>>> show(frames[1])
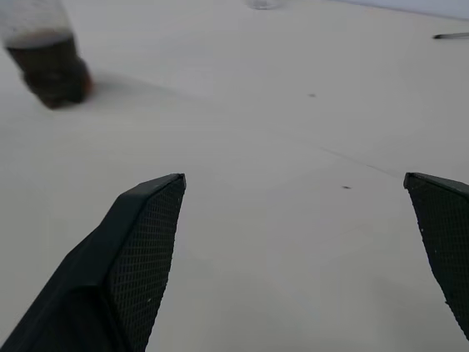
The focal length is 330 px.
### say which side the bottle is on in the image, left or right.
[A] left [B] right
[A]

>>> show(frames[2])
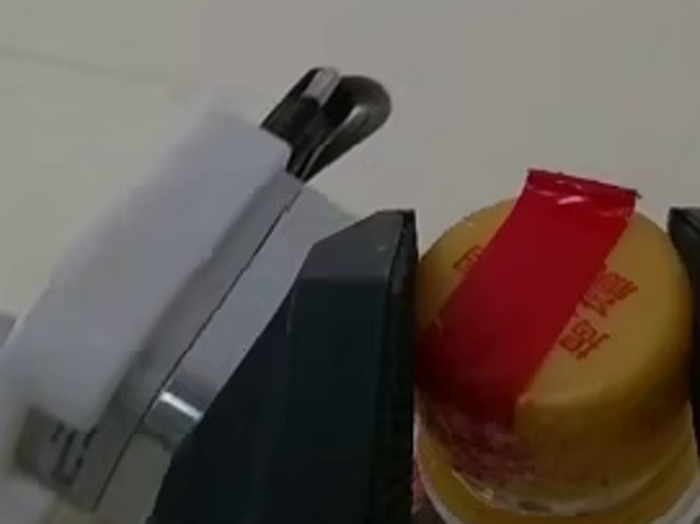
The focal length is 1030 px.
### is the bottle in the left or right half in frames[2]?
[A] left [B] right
[B]

